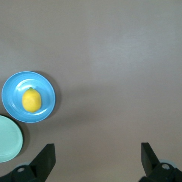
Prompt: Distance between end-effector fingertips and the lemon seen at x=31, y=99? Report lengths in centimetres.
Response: 43.3 centimeters.

